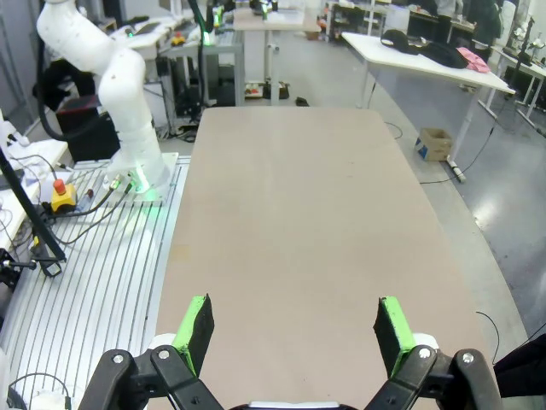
Prompt: Checking: how far is the spot at (44, 283) from the ribbed metal platform at (85, 282), in meters? Use a full sentence.
Response: In the real scene, the spot at (44, 283) and the ribbed metal platform at (85, 282) are separated by 0.139 metres, point to point.

Prompt: The spot at (319, 267) is how far from the counter at (299, 213), in meters? Reply in plain English.
Response: Straight-line distance, the counter at (299, 213) to the spot at (319, 267): 0.141 metres.

Prompt: Give the 3D distance separating the spot at (149, 250) and the spot at (435, 359). Answer in meters. Use a full sentence.
Response: The segment joining the spot at (149, 250) and the spot at (435, 359) has a length of 0.770 metres.

